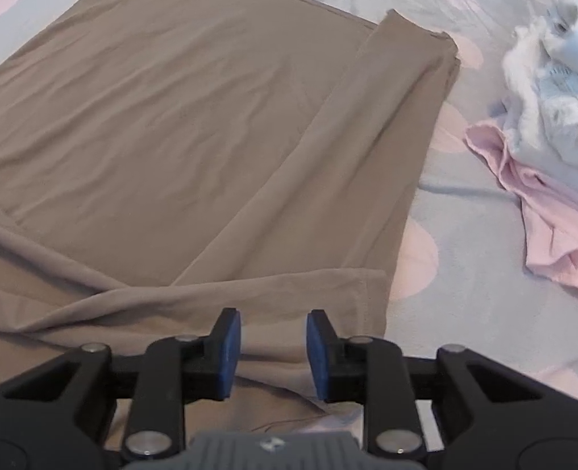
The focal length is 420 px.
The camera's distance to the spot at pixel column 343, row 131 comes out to 33 cm.
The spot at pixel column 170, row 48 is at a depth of 35 cm.
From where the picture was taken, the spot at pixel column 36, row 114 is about 29 cm away.
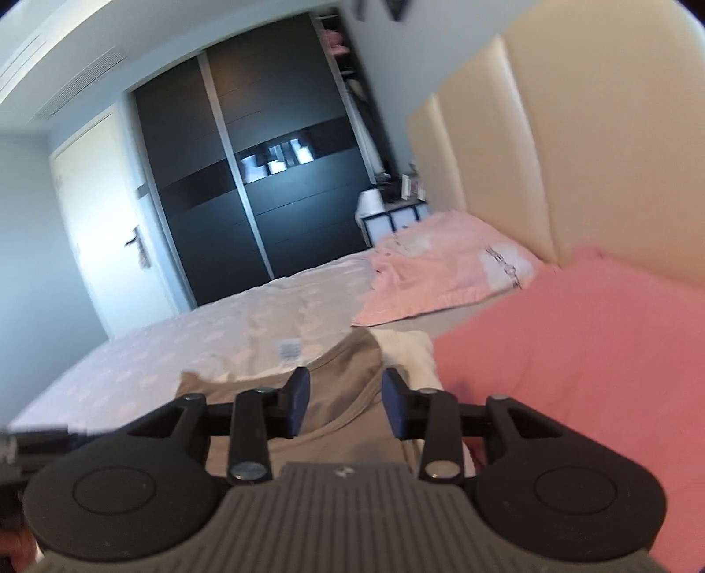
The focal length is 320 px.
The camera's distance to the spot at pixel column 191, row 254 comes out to 230 cm.
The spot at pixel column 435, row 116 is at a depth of 96 cm.
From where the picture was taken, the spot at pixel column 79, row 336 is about 205 cm away.
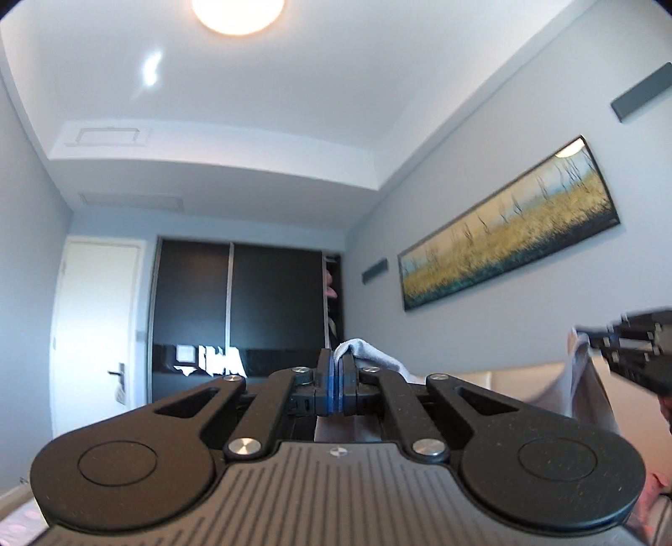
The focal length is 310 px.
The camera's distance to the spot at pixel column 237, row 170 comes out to 203 cm.
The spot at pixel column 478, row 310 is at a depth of 146 cm.
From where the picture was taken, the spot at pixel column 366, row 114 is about 205 cm away.
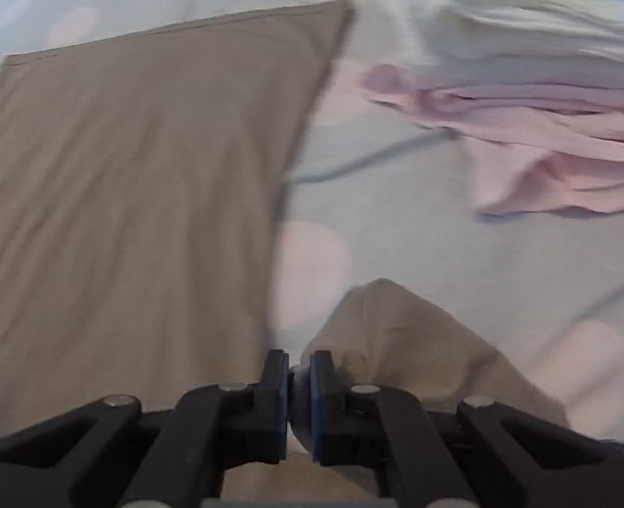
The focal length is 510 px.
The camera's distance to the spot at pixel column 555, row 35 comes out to 24 cm.
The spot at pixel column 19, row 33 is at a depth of 56 cm.
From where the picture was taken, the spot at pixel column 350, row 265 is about 30 cm away.
